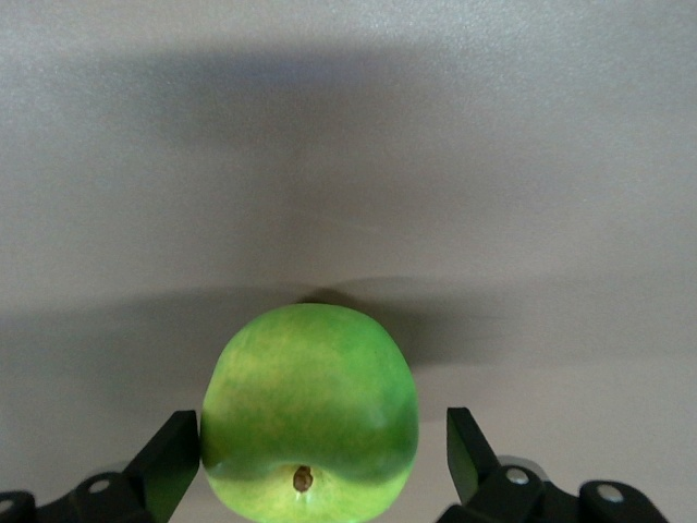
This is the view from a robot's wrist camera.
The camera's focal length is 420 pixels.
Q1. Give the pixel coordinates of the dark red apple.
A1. Not found

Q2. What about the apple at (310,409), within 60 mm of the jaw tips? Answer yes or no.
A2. Yes

